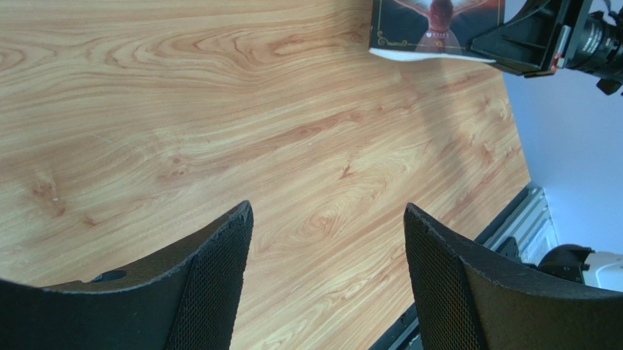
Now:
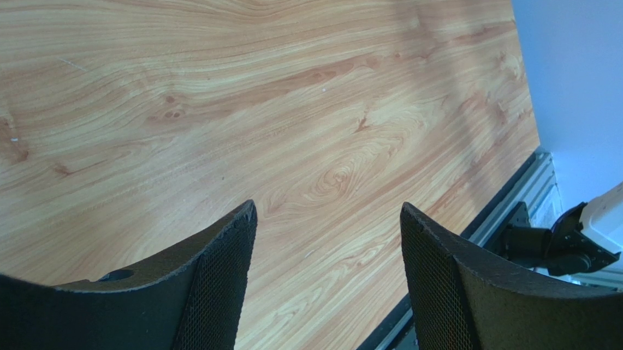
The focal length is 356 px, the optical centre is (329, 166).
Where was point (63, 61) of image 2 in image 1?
[93, 136]
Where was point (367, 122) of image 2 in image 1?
[350, 169]
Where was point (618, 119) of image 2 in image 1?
[603, 156]
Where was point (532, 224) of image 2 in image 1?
[522, 259]
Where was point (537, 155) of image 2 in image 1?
[529, 190]
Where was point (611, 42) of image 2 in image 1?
[589, 86]
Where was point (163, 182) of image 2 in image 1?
[169, 229]
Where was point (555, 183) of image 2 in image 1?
[548, 217]
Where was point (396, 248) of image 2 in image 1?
[380, 283]
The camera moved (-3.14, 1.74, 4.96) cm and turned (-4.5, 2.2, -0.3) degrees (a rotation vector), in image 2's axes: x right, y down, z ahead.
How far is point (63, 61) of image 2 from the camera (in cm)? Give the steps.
Match in image 1: (93, 136)
Lens distortion: small
Without the rotation = (93, 136) rotated by (4.5, -2.2, 0.3) degrees = (70, 105)
Shift in y = 105 - 61 = 44 px
Pixels from centre = 105 - 166 = -61 px
Depth = (focal length * move down - pixels from centre * move ahead) / shift = (356 * 1.74 - (-61) * 4.96) / 44 = (619.44 - (-302.56)) / 44 = 922 / 44 = 21.0 cm
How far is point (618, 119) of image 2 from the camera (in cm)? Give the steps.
Match in image 1: (603, 156)
Lens distortion: small
Without the rotation = (603, 156) rotated by (4.5, -2.2, 0.3) degrees = (583, 130)
Shift in x = 583 - 618 = -35 px
Pixels from centre = 583 - 329 = 254 px
Depth = (focal length * move right - pixels from centre * move ahead) / shift = (356 * (-3.14) - 254 * 4.96) / (-35) = (-1117.84 - 1259.84) / (-35) = -2377.68 / (-35) = 67.9 cm
